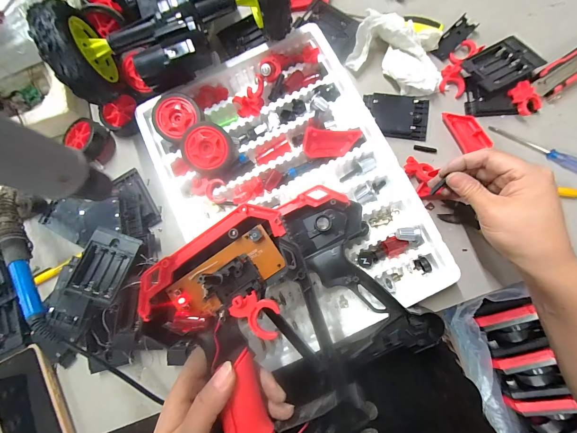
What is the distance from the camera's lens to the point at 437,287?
0.28 m

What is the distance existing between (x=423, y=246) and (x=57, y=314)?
1.425 ft

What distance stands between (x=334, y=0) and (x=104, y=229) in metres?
0.43

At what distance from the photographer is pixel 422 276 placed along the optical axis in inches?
11.93

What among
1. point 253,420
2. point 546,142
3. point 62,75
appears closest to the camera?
point 253,420

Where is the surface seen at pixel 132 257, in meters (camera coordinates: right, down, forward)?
(-0.185, 0.049, 0.319)

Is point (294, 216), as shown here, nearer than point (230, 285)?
No

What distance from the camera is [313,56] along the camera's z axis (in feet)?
1.09

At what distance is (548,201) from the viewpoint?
224 mm

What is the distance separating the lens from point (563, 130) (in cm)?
33.1

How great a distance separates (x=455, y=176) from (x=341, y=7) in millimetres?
293

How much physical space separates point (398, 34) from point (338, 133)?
0.468 feet

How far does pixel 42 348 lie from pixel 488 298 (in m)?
0.65

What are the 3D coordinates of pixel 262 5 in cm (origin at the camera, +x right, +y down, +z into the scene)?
(-2.6, -20.9, 26.7)

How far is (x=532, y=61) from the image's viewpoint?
1.041 ft

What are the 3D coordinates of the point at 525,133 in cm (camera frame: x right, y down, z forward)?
(29.4, -10.3, 33.4)

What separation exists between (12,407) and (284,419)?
3.790ft

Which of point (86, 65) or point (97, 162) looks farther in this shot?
point (97, 162)

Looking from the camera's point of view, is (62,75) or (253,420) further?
(62,75)

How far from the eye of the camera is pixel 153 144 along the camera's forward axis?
331mm

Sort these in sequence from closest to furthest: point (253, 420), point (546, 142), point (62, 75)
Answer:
1. point (253, 420)
2. point (62, 75)
3. point (546, 142)

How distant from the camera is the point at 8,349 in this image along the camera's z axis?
330 millimetres

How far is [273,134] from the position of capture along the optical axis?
0.33 metres
